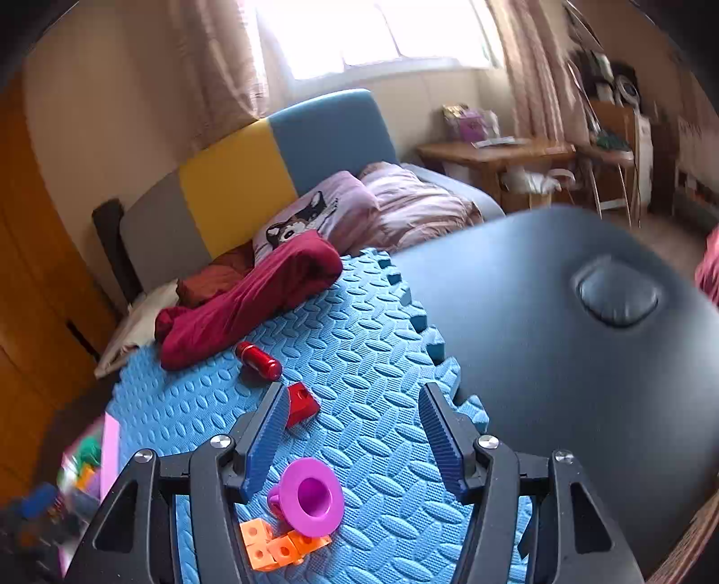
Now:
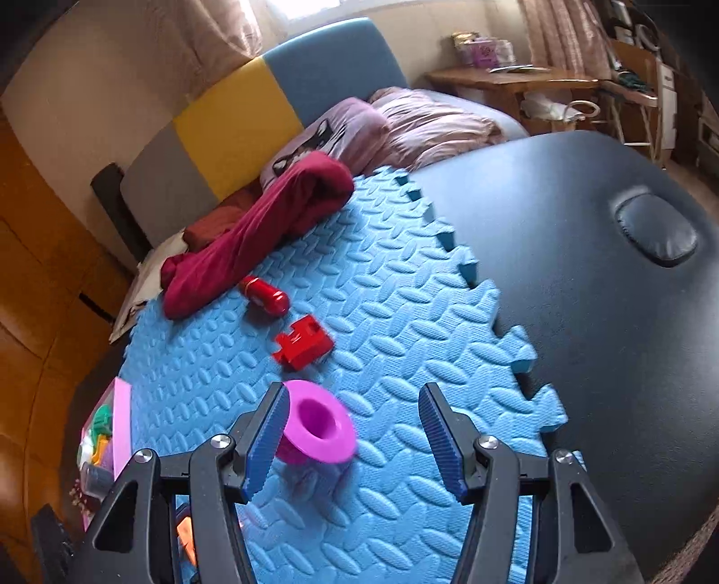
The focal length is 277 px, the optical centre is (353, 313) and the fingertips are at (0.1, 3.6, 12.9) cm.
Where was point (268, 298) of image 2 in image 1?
[263, 364]
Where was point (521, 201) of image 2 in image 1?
[490, 281]
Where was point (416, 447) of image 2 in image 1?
[388, 492]
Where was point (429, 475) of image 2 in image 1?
[400, 514]
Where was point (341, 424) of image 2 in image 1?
[325, 473]
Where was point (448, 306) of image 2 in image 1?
[416, 380]
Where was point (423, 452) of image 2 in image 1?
[394, 496]
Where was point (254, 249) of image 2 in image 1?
[249, 316]
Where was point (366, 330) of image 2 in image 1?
[347, 398]
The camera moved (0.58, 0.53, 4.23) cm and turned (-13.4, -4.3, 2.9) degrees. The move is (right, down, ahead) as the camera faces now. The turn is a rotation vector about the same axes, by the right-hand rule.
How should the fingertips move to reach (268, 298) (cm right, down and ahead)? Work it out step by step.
In image 1: (263, 364)
Lens distortion: too large to triangulate
Depth: about 24.4 cm
Right of the camera: about -7.8 cm
Down from the camera: about -1.4 cm
From the fingertips = (right, down, depth) - fingertips = (-7.8, -1.4, 24.4) - (0.1, 3.6, 12.9) = (-7.9, -5.0, 11.5) cm
Between the fingers? no
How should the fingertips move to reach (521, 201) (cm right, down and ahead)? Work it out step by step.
In image 1: (490, 281)
Lens distortion: too large to triangulate
Depth: about 23.7 cm
Right of the camera: about 17.8 cm
Down from the camera: about -11.9 cm
From the fingertips = (right, down, depth) - fingertips = (17.8, -11.9, 23.7) - (0.1, 3.6, 12.9) = (17.7, -15.5, 10.8) cm
Between the fingers? no
